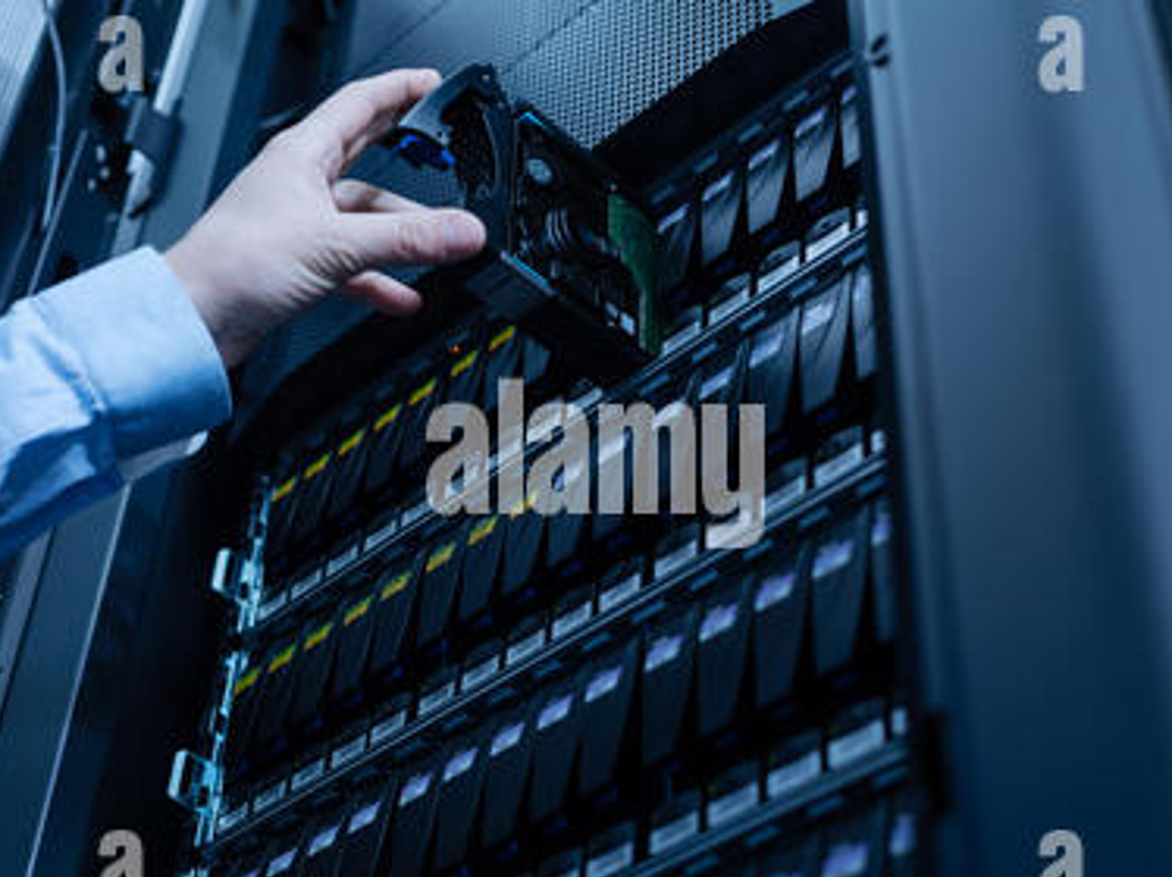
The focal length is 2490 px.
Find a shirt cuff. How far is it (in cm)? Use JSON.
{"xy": [142, 352], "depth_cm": 109.6}
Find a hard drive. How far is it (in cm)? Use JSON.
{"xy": [543, 227], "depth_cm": 124.8}
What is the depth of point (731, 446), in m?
1.210
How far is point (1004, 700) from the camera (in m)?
0.900
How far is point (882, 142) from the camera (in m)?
1.031
